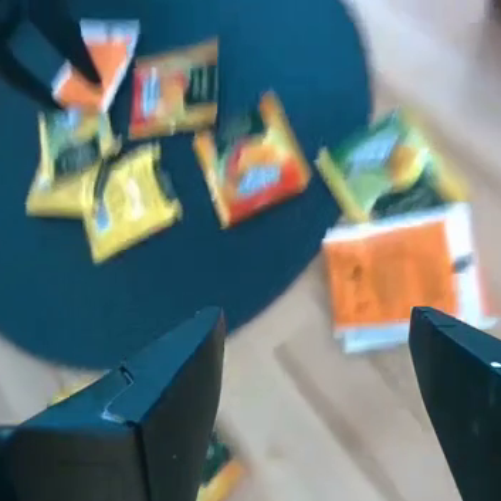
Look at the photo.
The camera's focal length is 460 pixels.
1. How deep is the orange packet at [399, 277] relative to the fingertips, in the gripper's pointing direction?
It's 14.5 cm.
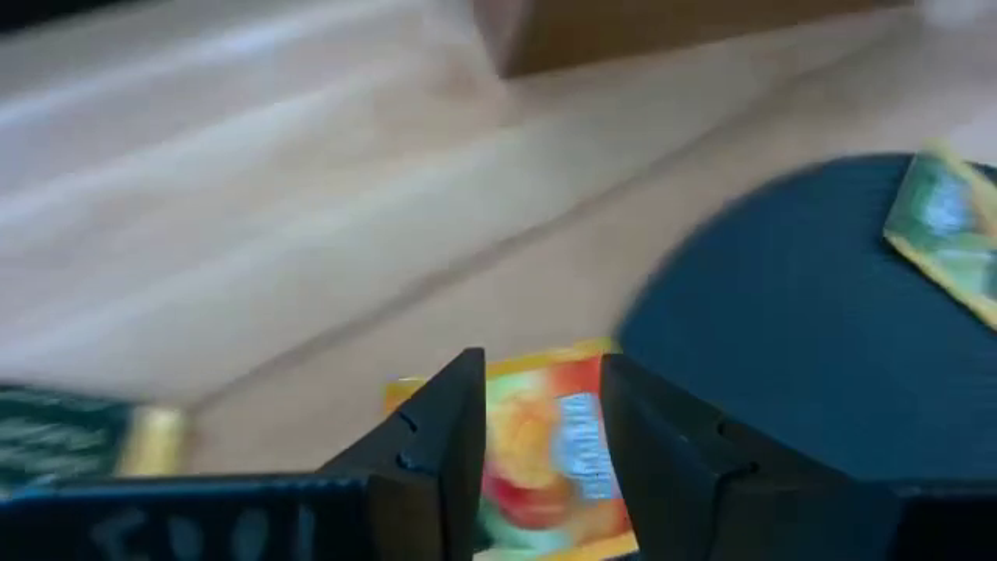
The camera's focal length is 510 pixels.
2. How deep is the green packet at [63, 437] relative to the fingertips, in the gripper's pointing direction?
It's 1.3 cm.
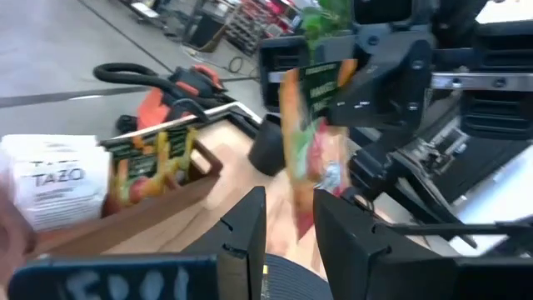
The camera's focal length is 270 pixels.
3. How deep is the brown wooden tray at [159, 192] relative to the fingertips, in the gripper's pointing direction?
It's 18.8 cm.
